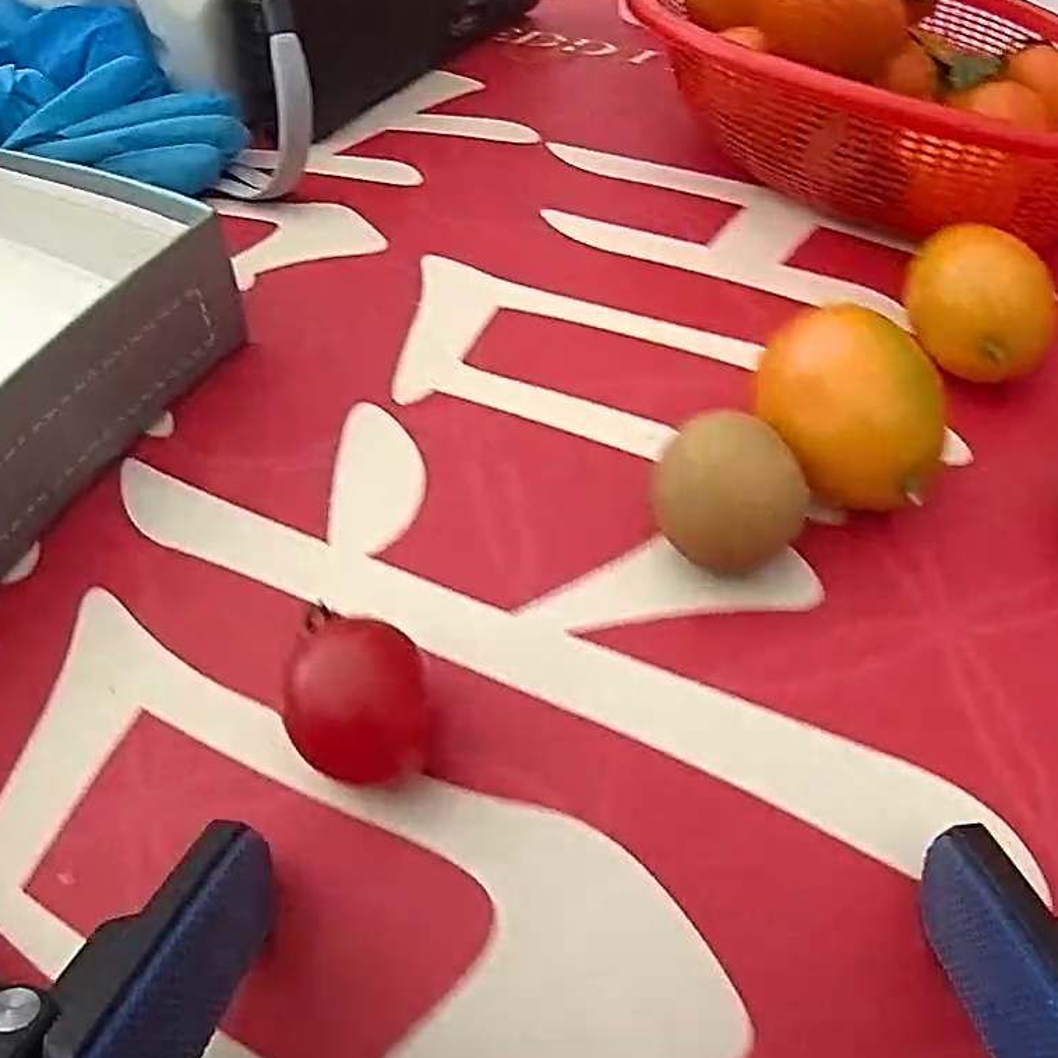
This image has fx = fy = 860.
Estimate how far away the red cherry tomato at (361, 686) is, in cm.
11.5
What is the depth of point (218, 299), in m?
0.163
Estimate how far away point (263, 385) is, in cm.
17.2
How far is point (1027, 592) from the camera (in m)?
0.142
